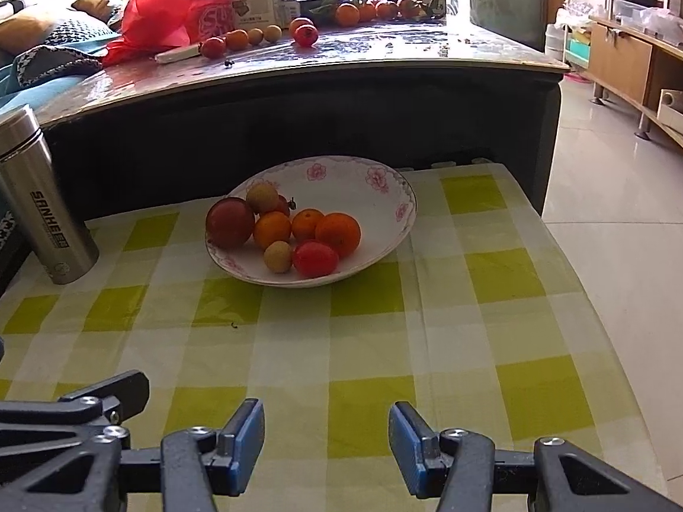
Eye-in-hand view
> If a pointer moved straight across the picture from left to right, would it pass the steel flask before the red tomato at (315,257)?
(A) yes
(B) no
(A) yes
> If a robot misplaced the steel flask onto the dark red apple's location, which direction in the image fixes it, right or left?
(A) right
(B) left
(B) left
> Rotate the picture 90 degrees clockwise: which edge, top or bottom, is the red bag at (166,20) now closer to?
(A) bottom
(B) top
(B) top
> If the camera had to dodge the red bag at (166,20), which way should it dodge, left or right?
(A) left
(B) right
(B) right
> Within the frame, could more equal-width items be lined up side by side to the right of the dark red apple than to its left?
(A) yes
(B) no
(A) yes
